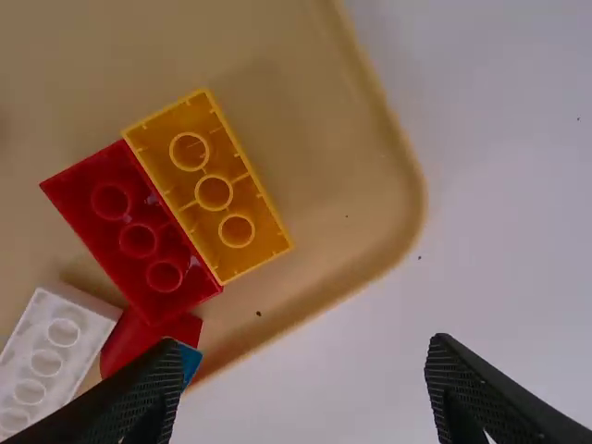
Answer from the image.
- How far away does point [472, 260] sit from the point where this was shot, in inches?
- 7 inches
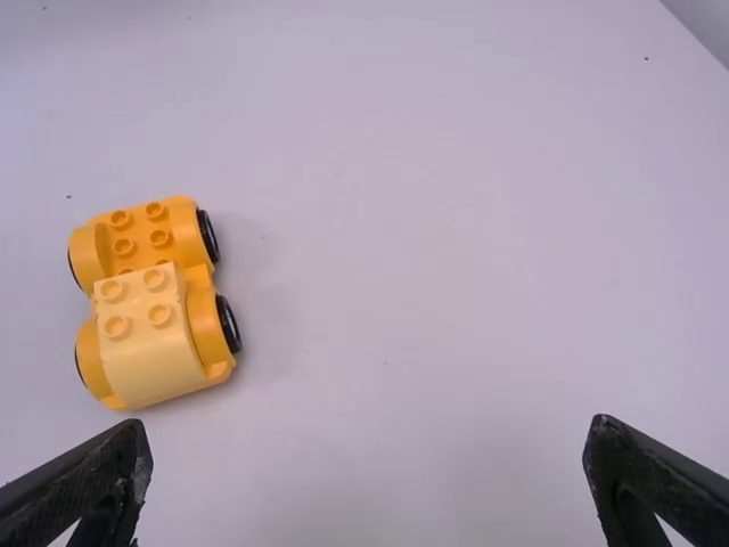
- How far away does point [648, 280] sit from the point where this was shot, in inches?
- 9 inches
